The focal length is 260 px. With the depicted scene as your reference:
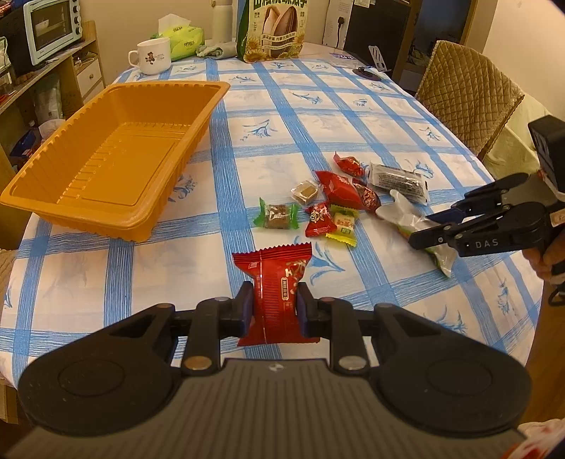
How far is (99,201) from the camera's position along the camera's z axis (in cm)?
25.6

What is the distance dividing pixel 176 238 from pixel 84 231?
11.2 centimetres

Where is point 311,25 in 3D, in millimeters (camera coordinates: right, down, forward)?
(190, -1032, 1086)

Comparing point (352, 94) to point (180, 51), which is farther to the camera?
point (180, 51)

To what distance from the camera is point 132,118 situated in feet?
1.174

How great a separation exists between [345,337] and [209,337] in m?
0.041

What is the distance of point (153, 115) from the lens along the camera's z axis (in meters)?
0.356

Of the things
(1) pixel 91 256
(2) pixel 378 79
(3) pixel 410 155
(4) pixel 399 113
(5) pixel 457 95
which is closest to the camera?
(1) pixel 91 256

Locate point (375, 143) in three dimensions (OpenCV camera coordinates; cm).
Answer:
(15.9, -12.7, 38.5)

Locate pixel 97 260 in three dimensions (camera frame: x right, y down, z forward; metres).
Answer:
(-0.173, 0.036, 0.211)

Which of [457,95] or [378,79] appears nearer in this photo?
[378,79]

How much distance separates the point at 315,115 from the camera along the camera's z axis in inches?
16.46

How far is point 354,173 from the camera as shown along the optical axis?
31.7 centimetres

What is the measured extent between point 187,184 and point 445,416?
11.65 inches

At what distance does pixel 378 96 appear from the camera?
0.527 m

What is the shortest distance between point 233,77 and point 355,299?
510 mm

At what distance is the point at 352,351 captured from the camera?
0.210 feet

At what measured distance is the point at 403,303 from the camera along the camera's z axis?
0.217m

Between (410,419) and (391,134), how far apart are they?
0.460 meters

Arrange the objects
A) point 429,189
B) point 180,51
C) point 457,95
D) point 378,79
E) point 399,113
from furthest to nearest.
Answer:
point 457,95 → point 378,79 → point 180,51 → point 399,113 → point 429,189

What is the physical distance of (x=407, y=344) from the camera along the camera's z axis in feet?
0.206

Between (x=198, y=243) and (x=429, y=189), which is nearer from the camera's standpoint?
(x=198, y=243)

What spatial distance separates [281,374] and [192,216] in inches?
8.75
